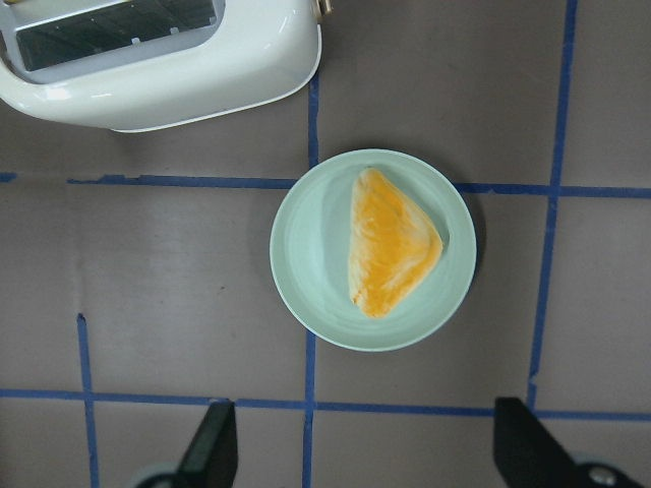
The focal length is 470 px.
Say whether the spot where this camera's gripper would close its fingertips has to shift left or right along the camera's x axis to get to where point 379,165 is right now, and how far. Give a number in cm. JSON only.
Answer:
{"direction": "right", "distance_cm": 3.8}

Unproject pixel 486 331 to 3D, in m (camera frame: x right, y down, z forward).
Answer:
(0.166, 0.092, 0.494)

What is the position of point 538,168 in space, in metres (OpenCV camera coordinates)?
(0.206, -0.074, 0.461)

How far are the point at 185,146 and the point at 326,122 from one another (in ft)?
0.461

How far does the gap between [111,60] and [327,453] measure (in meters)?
0.439

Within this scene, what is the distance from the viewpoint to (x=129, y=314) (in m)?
0.502

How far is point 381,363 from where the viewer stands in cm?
50.4

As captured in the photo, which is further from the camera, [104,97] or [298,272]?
[298,272]

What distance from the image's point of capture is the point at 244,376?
0.512m

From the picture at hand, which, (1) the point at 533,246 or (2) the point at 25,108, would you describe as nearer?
(2) the point at 25,108

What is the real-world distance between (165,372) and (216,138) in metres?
0.257

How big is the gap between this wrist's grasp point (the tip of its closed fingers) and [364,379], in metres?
0.360

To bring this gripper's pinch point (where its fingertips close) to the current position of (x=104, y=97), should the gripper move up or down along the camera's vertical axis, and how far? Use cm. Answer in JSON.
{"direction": "up", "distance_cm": 15.3}

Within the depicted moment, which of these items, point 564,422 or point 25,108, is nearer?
point 25,108

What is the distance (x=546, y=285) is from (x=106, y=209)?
45.5cm

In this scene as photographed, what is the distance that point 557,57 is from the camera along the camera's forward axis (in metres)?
0.442

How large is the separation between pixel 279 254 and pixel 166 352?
0.558 feet

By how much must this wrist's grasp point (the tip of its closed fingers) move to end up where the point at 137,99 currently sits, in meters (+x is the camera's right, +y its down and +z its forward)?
(-0.138, -0.154, 0.154)

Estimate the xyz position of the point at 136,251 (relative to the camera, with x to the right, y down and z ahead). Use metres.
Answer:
(-0.197, 0.008, 0.489)

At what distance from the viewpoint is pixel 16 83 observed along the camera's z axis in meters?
0.301

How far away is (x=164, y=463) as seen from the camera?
1.752 ft

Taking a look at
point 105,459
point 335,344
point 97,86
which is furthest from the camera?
point 105,459

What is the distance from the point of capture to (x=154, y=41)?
302 millimetres

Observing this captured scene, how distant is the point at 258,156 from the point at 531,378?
0.367 metres

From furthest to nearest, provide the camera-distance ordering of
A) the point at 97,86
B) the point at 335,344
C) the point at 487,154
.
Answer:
the point at 335,344 → the point at 487,154 → the point at 97,86

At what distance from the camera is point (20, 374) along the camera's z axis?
0.519 metres

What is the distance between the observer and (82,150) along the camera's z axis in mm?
471
